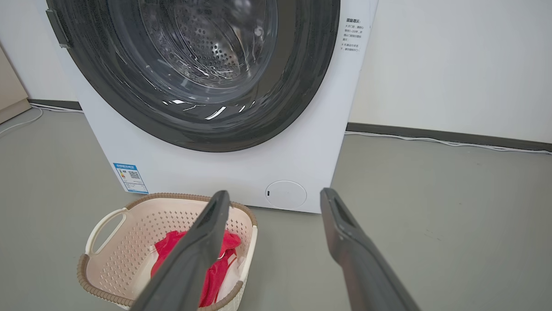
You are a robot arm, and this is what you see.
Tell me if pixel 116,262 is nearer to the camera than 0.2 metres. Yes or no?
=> No.
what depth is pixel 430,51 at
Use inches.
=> 30.2
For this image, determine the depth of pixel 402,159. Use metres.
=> 0.820
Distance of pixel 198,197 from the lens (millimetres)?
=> 505
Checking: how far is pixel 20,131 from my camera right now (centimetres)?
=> 99.2
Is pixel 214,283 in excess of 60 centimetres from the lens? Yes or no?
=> No.
